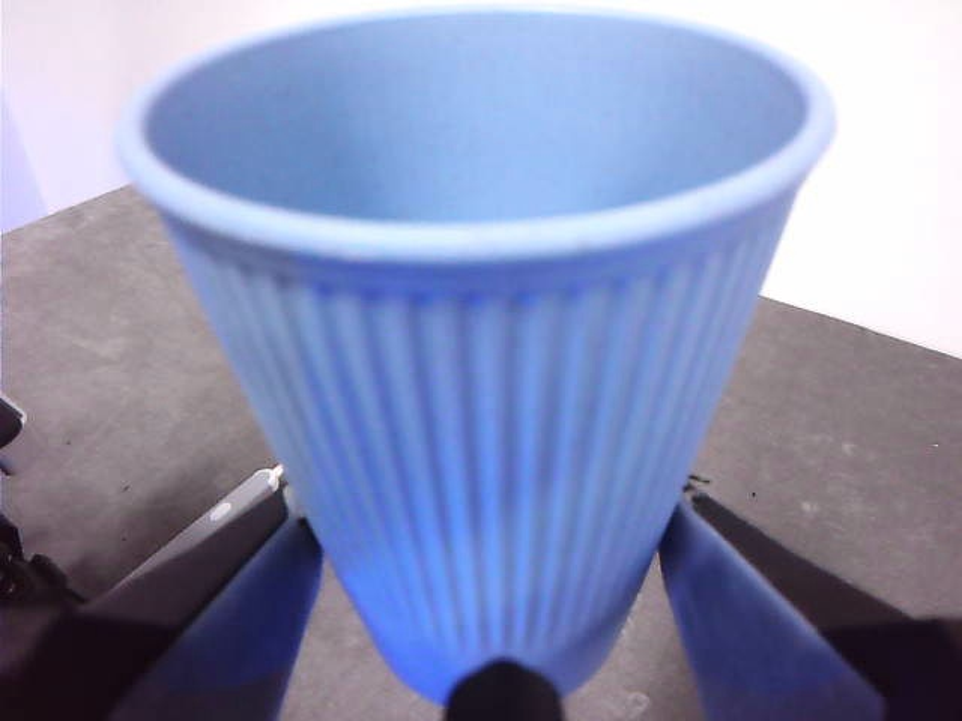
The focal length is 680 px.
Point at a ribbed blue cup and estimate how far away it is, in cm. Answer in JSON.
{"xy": [475, 236], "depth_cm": 5.1}
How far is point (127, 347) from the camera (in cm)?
59.9
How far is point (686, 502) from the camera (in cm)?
11.6
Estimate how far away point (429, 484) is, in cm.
7.1
